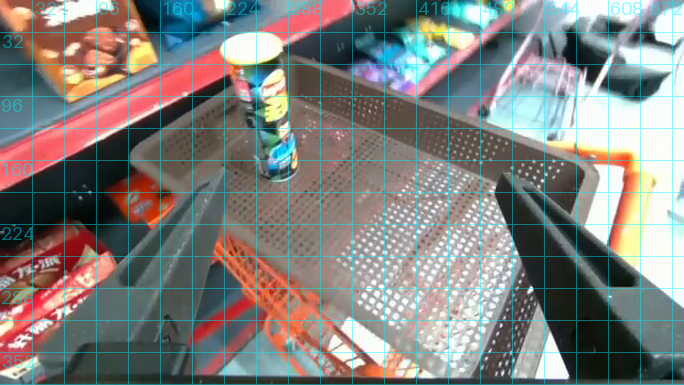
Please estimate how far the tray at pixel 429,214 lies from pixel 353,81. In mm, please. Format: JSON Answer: {"answer_mm": 269}
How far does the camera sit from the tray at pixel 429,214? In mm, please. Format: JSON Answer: {"answer_mm": 506}
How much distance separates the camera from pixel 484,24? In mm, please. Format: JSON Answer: {"answer_mm": 1426}
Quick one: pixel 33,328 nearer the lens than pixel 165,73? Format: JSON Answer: {"answer": false}
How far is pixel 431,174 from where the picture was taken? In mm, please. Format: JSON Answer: {"answer_mm": 559}
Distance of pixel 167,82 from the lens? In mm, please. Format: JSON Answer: {"answer_mm": 523}
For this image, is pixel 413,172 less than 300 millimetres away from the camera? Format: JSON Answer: {"answer": false}
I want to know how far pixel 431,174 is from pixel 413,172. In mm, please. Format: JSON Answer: {"answer_mm": 29}
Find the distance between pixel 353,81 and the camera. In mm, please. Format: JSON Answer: {"answer_mm": 608}
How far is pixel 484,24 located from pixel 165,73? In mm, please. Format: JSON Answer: {"answer_mm": 1346}
